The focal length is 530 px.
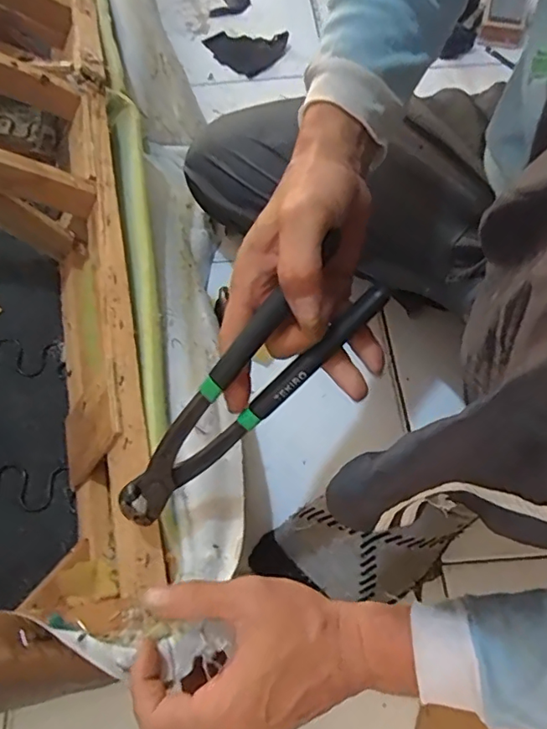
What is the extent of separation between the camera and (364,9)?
1.151 feet

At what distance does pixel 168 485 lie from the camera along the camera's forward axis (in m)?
0.352

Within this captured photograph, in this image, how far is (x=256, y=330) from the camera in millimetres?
328

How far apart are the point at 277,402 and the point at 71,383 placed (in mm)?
271

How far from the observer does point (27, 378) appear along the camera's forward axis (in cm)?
52.7

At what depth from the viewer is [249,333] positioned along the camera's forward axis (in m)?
0.329

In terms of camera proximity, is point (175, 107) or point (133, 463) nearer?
point (133, 463)

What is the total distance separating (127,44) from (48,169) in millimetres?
363

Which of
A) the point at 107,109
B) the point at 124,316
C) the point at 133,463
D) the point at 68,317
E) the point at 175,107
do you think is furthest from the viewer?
the point at 175,107

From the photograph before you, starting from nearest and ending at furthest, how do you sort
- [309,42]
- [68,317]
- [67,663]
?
[67,663] < [68,317] < [309,42]

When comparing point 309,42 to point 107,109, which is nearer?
point 107,109

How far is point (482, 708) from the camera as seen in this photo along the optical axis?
291 millimetres

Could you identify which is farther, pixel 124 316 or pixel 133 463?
pixel 124 316

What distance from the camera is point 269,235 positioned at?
0.325 m

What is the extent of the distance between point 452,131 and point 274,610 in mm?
419

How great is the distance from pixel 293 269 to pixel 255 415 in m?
0.103

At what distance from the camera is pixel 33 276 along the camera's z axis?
595 mm

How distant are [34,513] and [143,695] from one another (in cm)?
22.2

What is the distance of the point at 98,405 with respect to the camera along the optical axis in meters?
0.428

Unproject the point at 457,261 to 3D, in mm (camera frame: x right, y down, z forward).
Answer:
(160, -89, 469)

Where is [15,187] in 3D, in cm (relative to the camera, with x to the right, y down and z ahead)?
(-25.0, -17.1, 50.4)

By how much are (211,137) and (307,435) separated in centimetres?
34.9

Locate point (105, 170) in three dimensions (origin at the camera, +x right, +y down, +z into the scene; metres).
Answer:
(-0.176, -0.202, 0.550)
